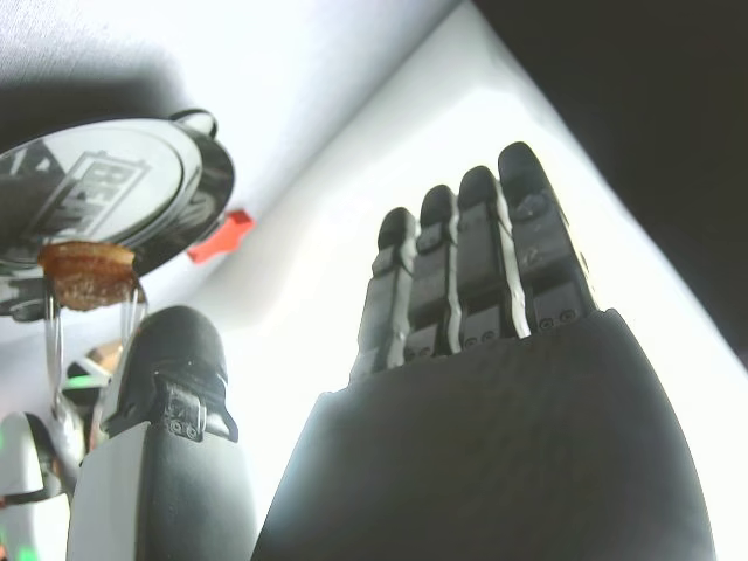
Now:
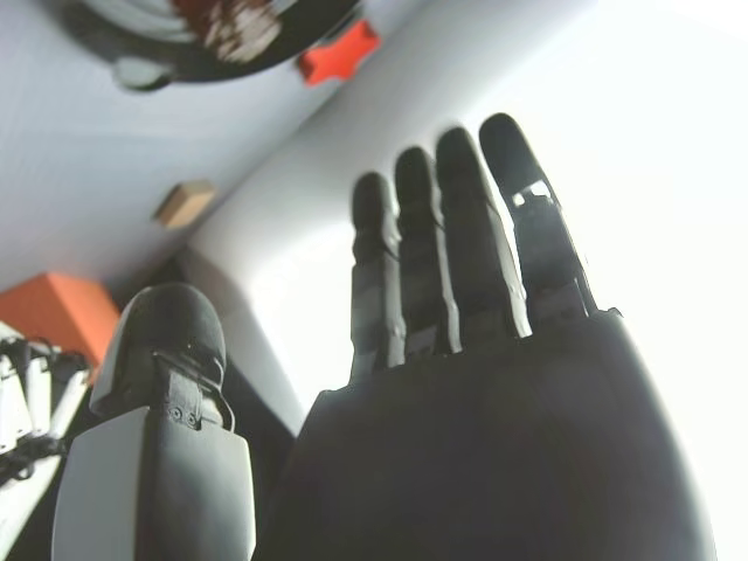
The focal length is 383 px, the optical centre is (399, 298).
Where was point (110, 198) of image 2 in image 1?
[25, 377]
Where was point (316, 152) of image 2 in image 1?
[219, 300]
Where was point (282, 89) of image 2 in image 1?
[174, 267]
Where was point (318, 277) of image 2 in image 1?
[237, 404]
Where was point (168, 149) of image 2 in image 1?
[75, 332]
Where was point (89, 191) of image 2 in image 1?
[3, 378]
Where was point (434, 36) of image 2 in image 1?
[300, 209]
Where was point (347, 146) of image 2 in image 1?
[246, 293]
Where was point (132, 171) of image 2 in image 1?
[43, 355]
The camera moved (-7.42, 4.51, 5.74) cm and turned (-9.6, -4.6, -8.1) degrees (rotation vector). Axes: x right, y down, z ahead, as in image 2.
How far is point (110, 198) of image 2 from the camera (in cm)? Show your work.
Same point in image 1: (25, 377)
Lens distortion: too large to triangulate
Estimated depth ≈ 29.6 cm
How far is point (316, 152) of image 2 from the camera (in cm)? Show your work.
Same point in image 1: (219, 300)
Lens distortion: small
With the camera's turn undone = (219, 300) rotated by (9.6, 4.6, 8.1) degrees = (258, 213)
Parallax in y = 213 - 152 = 61 px
Pixels from centre = 213 - 298 = -85 px
Depth = (focal length * move down - pixels from centre * move ahead) / parallax = (383 * 4.51 - (-85) * 5.74) / 61 = (1727.33 - (-487.9)) / 61 = 2215.23 / 61 = 36.3 cm
